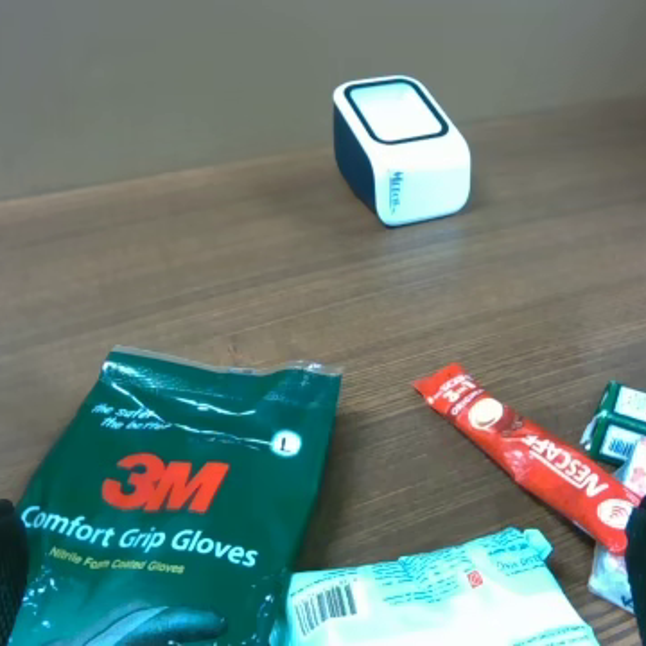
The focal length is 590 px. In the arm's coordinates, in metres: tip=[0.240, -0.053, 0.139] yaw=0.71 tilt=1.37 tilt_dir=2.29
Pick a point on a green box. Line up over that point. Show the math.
Green box: at (637, 415)
Where the gripper would land: below the picture
Error right in the picture ≈ 0.144 m
Error up in the picture ≈ 0.140 m
Picture right, in the arm's axes = (cos(yaw), sin(yaw)) = (cos(0.71), sin(0.71)) = (0.758, 0.652)
Picture up, in the arm's axes = (-sin(yaw), cos(yaw)) = (-0.652, 0.758)
Move = error right * picture right + error up * picture up = 0.144 * (0.758, 0.652) + 0.140 * (-0.652, 0.758) = (0.018, 0.200) m
New position = tip + move = (0.240, -0.053) + (0.018, 0.200) = (0.258, 0.147) m
Length of the move = sqrt(0.018^2 + 0.200^2) = 0.201 m
Lined up to begin with (within 0.02 m)? 0.201 >= 0.02, so no
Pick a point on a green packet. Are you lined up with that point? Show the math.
Green packet: at (171, 496)
Where the gripper would land: below the picture
Error right in the picture ≈ -0.074 m
Error up in the picture ≈ 0.102 m
Picture right, in the arm's axes = (cos(yaw), sin(yaw)) = (cos(0.71), sin(0.71)) = (0.758, 0.652)
Picture up, in the arm's axes = (-sin(yaw), cos(yaw)) = (-0.652, 0.758)
Move = error right * picture right + error up * picture up = -0.074 * (0.758, 0.652) + 0.102 * (-0.652, 0.758) = (-0.123, 0.029) m
New position = tip + move = (0.240, -0.053) + (-0.123, 0.029) = (0.117, -0.024) m
Length of the move = sqrt((-0.123)^2 + 0.029^2) = 0.126 m
Lined up (within 0.02 m)? 0.126 >= 0.02, so no
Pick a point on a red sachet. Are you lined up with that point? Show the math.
Red sachet: at (541, 460)
Where the gripper would land: below the picture
Error right in the picture ≈ 0.094 m
Error up in the picture ≈ 0.120 m
Picture right, in the arm's axes = (cos(yaw), sin(yaw)) = (cos(0.71), sin(0.71)) = (0.758, 0.652)
Picture up, in the arm's axes = (-sin(yaw), cos(yaw)) = (-0.652, 0.758)
Move = error right * picture right + error up * picture up = 0.094 * (0.758, 0.652) + 0.120 * (-0.652, 0.758) = (-0.007, 0.152) m
New position = tip + move = (0.240, -0.053) + (-0.007, 0.152) = (0.233, 0.099) m
Length of the move = sqrt((-0.007)^2 + 0.152^2) = 0.152 m
Lined up (within 0.02 m)? 0.152 >= 0.02, so no
